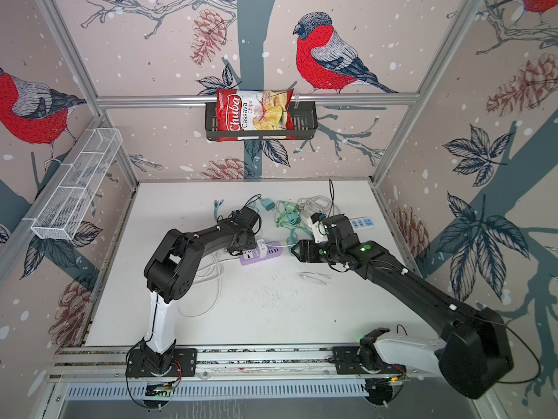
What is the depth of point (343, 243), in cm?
63.4
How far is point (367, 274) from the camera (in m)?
0.573
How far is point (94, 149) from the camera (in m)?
0.914
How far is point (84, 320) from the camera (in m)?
0.873
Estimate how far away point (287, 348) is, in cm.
77.6
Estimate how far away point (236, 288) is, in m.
0.890
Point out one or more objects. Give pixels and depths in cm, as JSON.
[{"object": "white wire mesh basket", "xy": [60, 213], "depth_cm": 72.2}, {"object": "red cassava chips bag", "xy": [241, 114], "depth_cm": 90.8}]
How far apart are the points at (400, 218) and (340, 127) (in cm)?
47.5
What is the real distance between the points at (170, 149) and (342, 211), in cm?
82.0
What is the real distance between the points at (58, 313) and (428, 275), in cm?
126.3
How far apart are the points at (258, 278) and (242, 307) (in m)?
0.122
